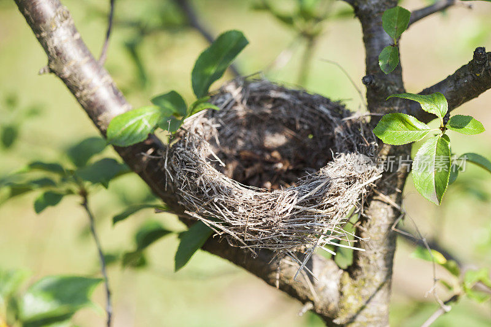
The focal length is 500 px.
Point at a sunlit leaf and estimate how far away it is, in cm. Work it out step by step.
Pixel: (433, 169)
Opposite edges: (429, 200), (436, 135)
Size in pixels = sqrt((436 - 429)^2 + (200 - 135)^2) = 65 px
Physical size: about 3.0 cm
Distance from the camera = focal length * physical size / size in pixels = 500 * 3.0 / 65 = 23.1 cm
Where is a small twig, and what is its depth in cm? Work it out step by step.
Pixel: (100, 257)
Opposite edges: (84, 191), (110, 326)
Size in pixels = sqrt((110 - 84)^2 + (326 - 191)^2) = 137 px
Physical size: about 9.5 cm
Distance from the camera = focal length * physical size / size in pixels = 500 * 9.5 / 137 = 34.7 cm
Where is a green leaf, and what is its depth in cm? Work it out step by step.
Pixel: (56, 299)
Opposite edges: (19, 313), (102, 280)
Size in pixels = sqrt((102 - 19)^2 + (313 - 280)^2) = 89 px
Physical size: about 5.5 cm
Distance from the camera = focal length * physical size / size in pixels = 500 * 5.5 / 89 = 30.9 cm
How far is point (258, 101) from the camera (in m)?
0.380
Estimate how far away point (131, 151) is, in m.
0.297
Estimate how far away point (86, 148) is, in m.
0.353
